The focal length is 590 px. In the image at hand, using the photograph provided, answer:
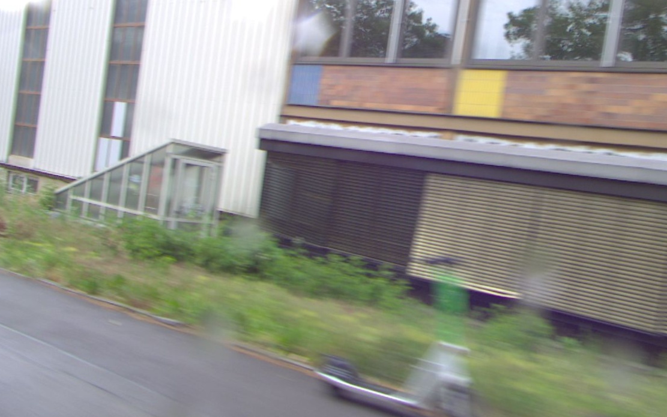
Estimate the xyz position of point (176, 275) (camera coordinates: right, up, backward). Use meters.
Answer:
(-2.28, -0.97, -9.20)

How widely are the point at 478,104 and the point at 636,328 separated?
17.5 feet

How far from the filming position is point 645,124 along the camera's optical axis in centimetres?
991

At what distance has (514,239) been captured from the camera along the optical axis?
10.8m

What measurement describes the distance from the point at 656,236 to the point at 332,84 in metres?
8.35

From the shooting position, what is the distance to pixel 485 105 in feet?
39.3

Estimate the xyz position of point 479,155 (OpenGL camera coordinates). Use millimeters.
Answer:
(2846, 990, -11236)

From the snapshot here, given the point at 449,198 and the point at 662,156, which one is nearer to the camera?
the point at 662,156

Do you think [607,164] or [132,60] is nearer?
[607,164]

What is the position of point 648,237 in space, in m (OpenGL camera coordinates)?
(5.26, -0.46, -9.26)

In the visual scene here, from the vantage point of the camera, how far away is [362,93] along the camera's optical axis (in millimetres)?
14093

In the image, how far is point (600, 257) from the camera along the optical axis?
977cm

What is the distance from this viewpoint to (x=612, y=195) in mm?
9691

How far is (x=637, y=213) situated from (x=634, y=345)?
2308 mm

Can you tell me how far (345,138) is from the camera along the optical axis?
13.4 meters

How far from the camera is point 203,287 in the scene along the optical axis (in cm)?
854

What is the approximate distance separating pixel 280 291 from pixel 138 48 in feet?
46.2

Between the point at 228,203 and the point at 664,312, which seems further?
the point at 228,203

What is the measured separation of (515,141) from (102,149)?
14.7 metres

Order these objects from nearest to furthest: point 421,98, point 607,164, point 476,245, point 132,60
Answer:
point 607,164 → point 476,245 → point 421,98 → point 132,60

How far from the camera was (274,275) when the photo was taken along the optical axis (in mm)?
9857

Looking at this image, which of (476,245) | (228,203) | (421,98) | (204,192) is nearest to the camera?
(476,245)

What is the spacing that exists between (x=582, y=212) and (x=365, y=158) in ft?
16.4
